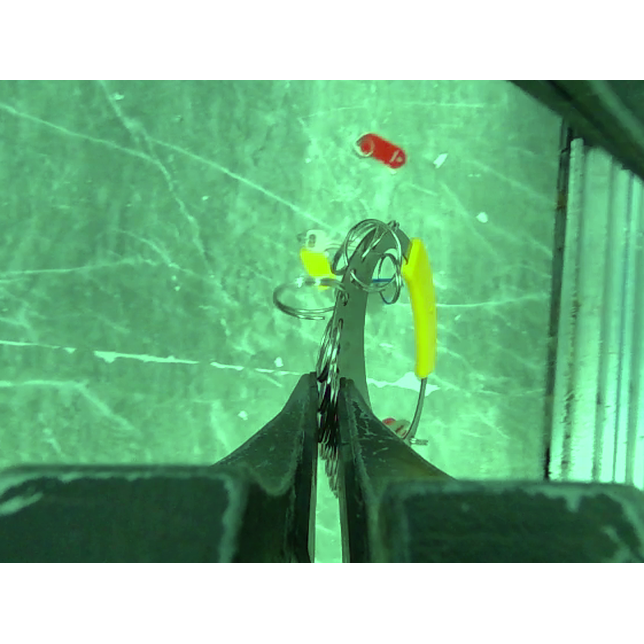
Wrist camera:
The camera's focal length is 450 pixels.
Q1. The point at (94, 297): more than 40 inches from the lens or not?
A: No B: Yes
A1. A

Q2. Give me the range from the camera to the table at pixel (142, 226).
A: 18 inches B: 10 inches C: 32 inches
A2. A

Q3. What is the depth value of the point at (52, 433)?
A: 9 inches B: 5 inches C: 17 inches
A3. C

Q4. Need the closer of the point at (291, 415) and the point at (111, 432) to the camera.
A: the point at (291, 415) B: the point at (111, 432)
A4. A

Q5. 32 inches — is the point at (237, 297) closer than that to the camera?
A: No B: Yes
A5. B

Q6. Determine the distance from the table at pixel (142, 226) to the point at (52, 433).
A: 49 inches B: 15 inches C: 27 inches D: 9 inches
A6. D

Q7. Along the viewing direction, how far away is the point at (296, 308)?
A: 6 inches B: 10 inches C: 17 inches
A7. C

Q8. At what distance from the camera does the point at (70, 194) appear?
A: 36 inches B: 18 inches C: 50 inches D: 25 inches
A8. B

